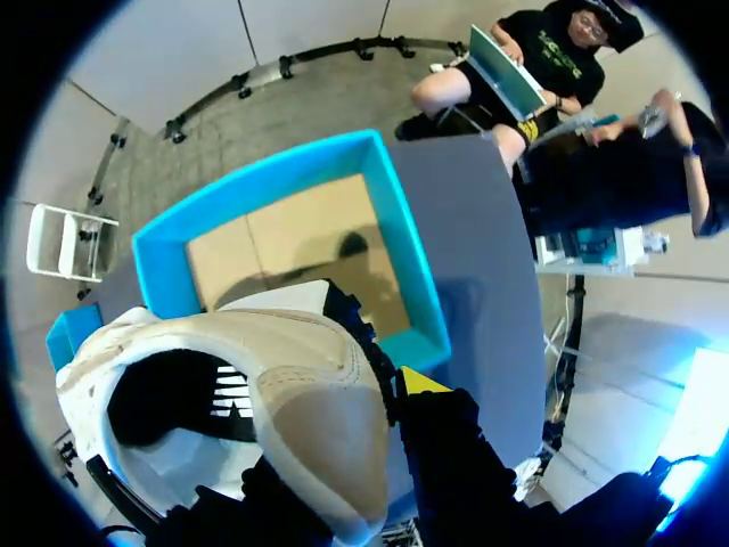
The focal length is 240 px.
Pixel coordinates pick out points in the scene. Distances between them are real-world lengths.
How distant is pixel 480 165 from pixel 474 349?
38.1cm

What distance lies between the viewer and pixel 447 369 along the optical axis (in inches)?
17.32

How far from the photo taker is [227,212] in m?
0.306

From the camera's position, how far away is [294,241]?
0.371 metres

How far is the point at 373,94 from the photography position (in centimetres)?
111.6

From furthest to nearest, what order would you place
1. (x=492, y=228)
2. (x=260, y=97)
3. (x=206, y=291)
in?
(x=260, y=97) → (x=492, y=228) → (x=206, y=291)

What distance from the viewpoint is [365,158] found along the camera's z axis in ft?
1.055

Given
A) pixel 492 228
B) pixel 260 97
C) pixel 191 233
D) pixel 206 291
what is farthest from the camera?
pixel 260 97

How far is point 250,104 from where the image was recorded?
99.0 cm

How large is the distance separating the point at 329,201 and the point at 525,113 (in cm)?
83.6

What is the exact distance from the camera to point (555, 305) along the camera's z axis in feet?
4.723

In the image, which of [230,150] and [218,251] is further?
[230,150]

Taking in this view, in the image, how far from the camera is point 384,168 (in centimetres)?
26.2

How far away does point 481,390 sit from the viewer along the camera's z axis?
1.510ft

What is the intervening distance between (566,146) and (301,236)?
4.255 ft

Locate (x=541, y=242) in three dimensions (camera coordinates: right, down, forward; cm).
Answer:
(95.8, -22.7, 117.9)

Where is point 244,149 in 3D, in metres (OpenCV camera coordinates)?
(-0.743, -0.713, 1.015)

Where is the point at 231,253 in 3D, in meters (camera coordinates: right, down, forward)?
(-0.253, -0.046, 0.351)

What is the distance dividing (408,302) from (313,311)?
280mm

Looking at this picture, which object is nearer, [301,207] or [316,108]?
[301,207]

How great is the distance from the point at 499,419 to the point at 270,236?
2.163 feet

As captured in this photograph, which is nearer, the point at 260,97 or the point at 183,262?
the point at 183,262

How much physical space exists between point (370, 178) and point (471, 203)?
21.4cm
